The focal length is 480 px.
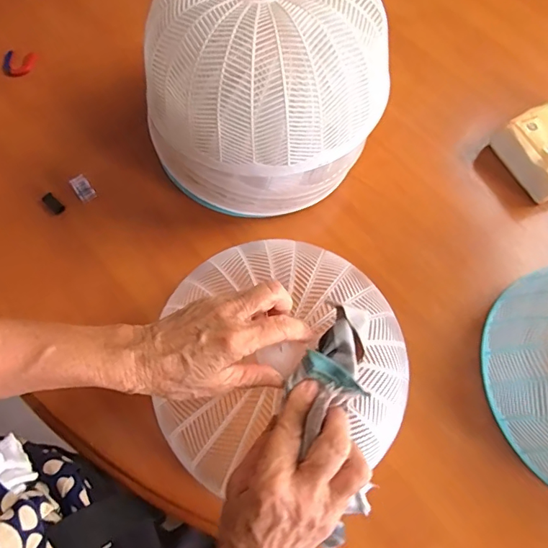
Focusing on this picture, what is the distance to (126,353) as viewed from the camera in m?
0.33

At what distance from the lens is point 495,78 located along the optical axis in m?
0.68

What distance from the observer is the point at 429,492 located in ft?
1.56

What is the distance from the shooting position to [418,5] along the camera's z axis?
695 mm

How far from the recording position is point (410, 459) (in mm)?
491

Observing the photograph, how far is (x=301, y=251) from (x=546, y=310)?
9.01 inches

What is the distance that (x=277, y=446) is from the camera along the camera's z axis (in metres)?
0.33

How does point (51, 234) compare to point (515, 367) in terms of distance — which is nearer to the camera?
point (515, 367)

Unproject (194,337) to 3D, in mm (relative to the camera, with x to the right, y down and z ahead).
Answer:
(-56, 44, 335)

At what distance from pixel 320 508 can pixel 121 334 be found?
0.18 metres

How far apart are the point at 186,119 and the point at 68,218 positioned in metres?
0.21

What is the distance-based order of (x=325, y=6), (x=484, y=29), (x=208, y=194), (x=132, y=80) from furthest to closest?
(x=484, y=29) → (x=132, y=80) → (x=208, y=194) → (x=325, y=6)

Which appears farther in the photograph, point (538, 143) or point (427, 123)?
point (427, 123)

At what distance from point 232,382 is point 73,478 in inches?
6.01

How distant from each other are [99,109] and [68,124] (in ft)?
0.14

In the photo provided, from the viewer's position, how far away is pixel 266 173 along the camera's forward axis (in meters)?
0.45

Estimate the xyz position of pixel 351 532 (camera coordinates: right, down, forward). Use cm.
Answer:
(6.8, 23.1, 45.3)

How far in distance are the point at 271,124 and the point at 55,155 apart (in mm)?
295

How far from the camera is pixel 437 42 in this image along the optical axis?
68.7 cm

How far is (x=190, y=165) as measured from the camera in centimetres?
47.9

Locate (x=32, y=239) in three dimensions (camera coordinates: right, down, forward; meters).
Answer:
(-0.276, -0.039, 0.523)

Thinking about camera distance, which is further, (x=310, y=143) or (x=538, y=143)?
(x=538, y=143)

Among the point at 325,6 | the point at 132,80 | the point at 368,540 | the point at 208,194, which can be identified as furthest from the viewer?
the point at 132,80
